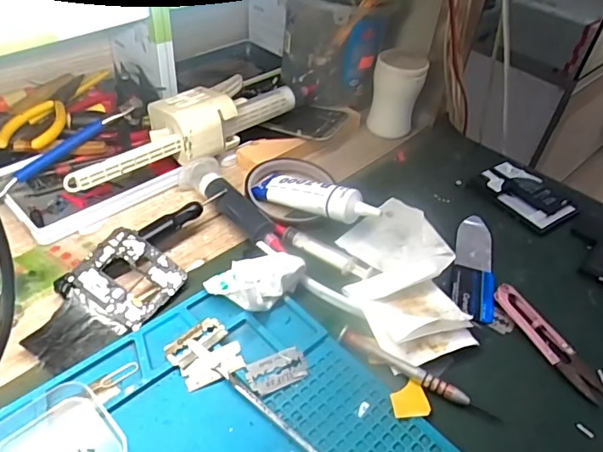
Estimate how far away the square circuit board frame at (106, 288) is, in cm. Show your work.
Edges: (89, 313), (158, 249)
Real span ≈ 7.0 cm
Span in the image = √((158 - 89)² + (313 - 249)²) = 94 px
Focal length ≈ 500 px
Depth = focal length × real span / span in the image = 500 × 7.0 / 94 = 37.2 cm
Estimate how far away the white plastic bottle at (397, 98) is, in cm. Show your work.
Edges: (406, 49), (381, 137)
Real span ≈ 10.0 cm
Span in the image = √((406 - 381)² + (137 - 49)²) = 91 px
Depth = focal length × real span / span in the image = 500 × 10.0 / 91 = 54.9 cm
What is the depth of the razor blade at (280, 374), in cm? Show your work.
Edges: (247, 384), (305, 359)
Real span ≈ 4.2 cm
Span in the image = √((305 - 247)² + (384 - 359)²) = 63 px
Depth = focal length × real span / span in the image = 500 × 4.2 / 63 = 33.3 cm
